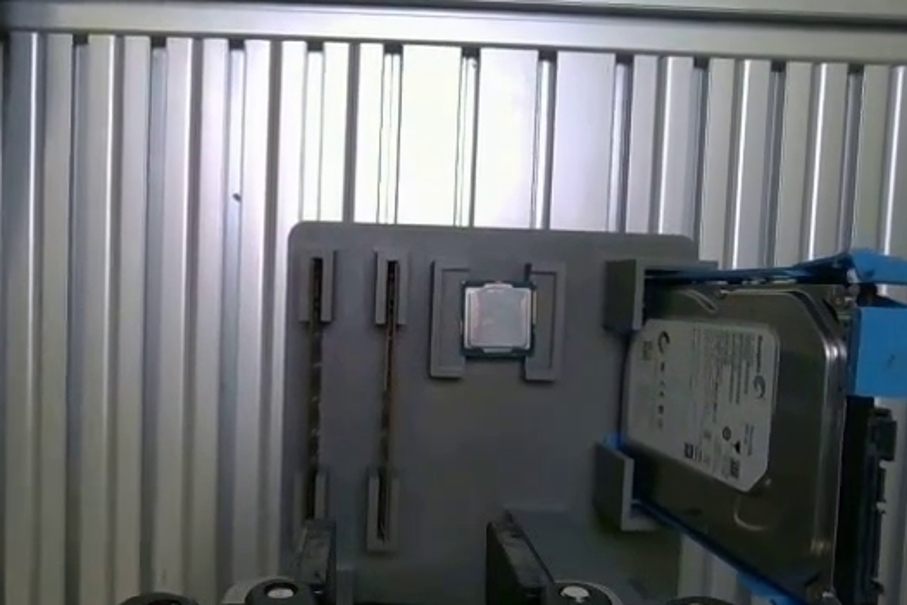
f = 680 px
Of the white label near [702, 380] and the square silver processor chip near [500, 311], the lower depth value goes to the white label.
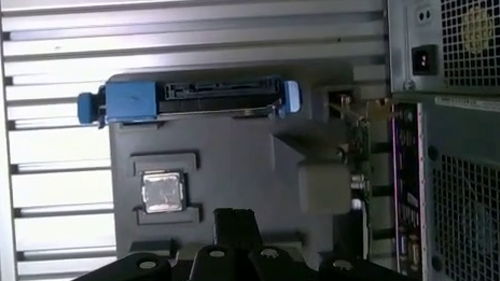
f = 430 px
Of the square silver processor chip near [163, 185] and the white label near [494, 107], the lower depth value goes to the white label.
